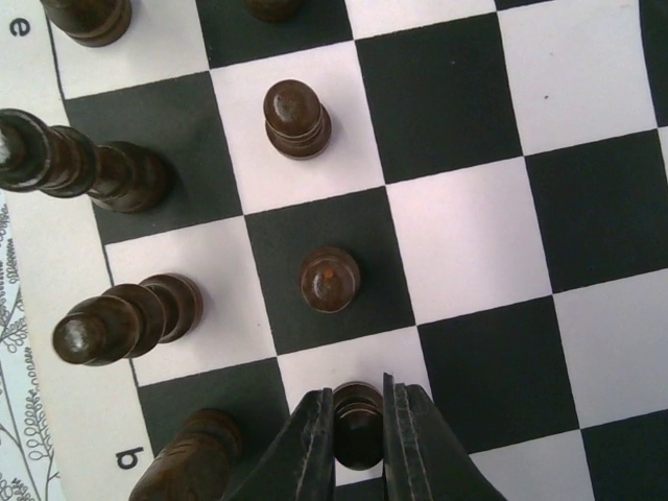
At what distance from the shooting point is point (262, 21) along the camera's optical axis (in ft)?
0.374

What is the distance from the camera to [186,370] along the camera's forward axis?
117 mm

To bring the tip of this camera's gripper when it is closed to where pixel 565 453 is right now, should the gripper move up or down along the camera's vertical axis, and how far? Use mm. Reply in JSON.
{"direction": "down", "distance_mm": 20}

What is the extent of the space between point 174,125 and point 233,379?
66 mm

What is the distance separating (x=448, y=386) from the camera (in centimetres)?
11.6

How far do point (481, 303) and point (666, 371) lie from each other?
5.4cm

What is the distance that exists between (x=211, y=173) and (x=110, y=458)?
7.8 cm

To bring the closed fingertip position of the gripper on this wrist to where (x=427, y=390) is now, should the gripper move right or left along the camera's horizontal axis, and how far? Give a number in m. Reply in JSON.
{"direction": "right", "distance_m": 0.018}

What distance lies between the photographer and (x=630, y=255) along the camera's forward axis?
0.375 ft

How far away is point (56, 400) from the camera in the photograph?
4.61 inches

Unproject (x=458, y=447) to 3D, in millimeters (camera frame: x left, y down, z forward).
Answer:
(-18, 28, 62)

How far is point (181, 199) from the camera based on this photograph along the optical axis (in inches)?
4.56

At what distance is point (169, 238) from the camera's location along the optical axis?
11.6cm

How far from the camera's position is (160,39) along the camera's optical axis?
115 mm

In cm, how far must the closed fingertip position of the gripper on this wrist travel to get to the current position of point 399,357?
2.4

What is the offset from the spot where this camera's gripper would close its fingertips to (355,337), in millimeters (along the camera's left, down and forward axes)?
(1, -12, 21)

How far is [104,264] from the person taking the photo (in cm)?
11.7

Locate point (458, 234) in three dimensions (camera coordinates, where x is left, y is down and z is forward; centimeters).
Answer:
(-3.3, -0.4, 11.5)

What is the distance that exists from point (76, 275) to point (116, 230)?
15 mm

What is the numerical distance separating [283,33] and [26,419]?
0.391ft

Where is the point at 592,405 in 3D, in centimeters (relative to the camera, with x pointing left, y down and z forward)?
(-6.9, 4.2, 11.5)

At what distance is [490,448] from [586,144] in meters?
0.084
